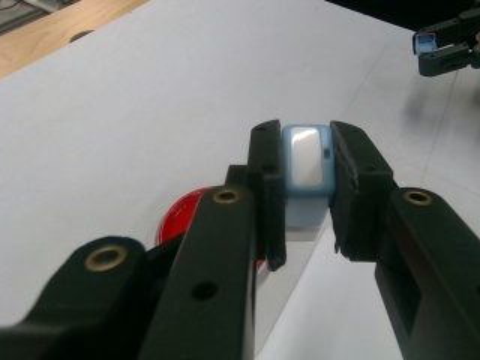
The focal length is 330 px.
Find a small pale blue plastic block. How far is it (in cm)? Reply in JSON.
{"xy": [306, 138], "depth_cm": 10.5}
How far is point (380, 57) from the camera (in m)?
0.399
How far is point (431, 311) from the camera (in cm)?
5.9
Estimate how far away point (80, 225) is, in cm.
22.8
